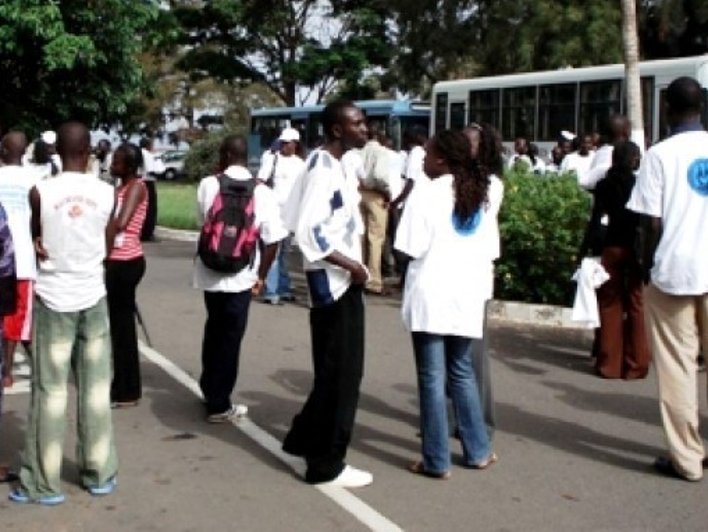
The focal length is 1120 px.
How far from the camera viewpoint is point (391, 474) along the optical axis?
5.87m

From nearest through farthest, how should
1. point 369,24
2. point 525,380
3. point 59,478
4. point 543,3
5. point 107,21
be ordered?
point 59,478
point 525,380
point 107,21
point 543,3
point 369,24

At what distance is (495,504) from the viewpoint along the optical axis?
5400 millimetres

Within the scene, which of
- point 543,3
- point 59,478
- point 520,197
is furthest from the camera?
point 543,3

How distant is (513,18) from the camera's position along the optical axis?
30178mm

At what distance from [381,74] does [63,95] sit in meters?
18.8

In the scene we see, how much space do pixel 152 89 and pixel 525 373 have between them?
18451mm

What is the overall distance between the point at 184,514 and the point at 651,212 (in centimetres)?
276

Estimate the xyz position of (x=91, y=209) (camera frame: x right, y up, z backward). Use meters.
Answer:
(-1.29, 0.28, -5.47)

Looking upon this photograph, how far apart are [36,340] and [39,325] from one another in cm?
8

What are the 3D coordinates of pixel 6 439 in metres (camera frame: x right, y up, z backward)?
(-2.05, -1.02, -6.55)

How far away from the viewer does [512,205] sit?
427 inches

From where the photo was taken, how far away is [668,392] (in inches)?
227

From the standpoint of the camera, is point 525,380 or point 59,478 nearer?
point 59,478

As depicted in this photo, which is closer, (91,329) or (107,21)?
(91,329)

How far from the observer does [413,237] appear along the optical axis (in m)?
5.55

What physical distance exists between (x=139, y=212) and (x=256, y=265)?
2.83 feet

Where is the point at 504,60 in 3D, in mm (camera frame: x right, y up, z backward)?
(4133, 5646, -30847)

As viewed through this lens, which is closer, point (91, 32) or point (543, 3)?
point (91, 32)

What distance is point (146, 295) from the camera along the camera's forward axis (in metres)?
12.4

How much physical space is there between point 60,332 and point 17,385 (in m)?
2.76

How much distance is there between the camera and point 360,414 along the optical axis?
719 cm

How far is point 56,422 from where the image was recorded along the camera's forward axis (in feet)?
17.7
